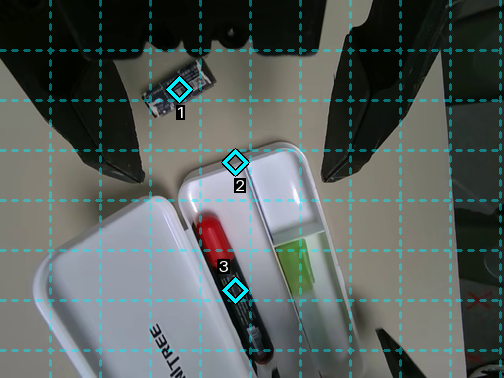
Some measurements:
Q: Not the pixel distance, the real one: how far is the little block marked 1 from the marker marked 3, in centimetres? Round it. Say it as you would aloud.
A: fourteen centimetres
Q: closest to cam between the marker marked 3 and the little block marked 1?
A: the little block
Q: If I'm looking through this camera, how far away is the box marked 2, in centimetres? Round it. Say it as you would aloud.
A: twenty centimetres
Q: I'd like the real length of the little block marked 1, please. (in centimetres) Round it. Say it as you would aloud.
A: four centimetres
